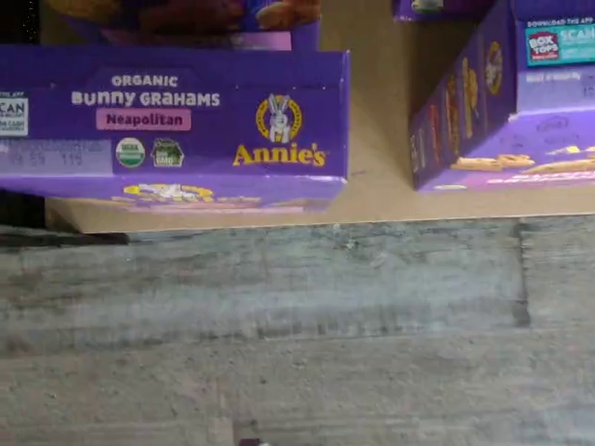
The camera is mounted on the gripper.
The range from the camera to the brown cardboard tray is 396 millimeters.
